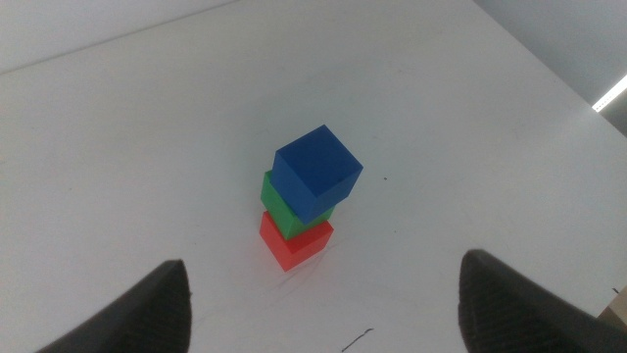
quick check: the green cube seen at (290, 226) left or right of the tool tip -> left
How far in front of the tool tip does the green cube seen at (290, 226) sit along the gripper's axis, ignoring sideways offset, in cm? Digits only. -> 24.4
How far is the blue cube seen at (316, 168) in front of your fingers, counting only the gripper's forward direction, in cm? Digits only. -> 22.2
